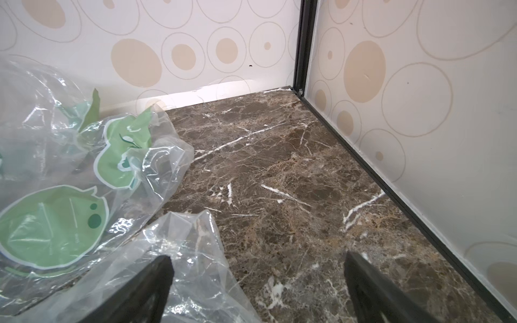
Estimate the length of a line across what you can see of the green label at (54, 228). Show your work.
True size ≈ 10.2 cm
Edge pixels: (54, 186), (54, 268)
Size in pixels = 268 − 186 = 82 px
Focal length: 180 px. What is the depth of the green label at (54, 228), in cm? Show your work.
Distance from the camera = focal length × true size / size in pixels = 180 × 10.2 / 82 = 22.4 cm
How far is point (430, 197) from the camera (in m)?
0.284
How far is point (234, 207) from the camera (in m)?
0.277
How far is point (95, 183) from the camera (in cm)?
29.1
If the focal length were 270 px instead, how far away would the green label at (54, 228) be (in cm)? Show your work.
Distance from the camera = focal length × true size / size in pixels = 270 × 10.2 / 82 = 33.6 cm
